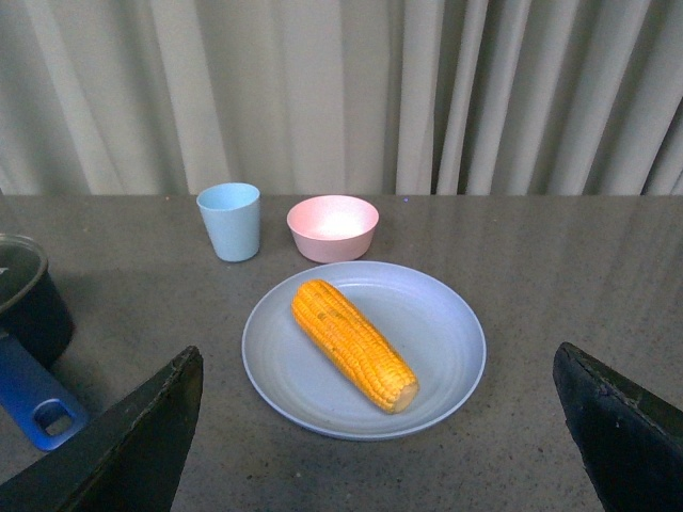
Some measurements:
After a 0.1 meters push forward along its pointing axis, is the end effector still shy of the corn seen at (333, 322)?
yes
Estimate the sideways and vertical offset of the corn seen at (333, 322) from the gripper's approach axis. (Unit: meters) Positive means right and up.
(-0.016, -0.171)
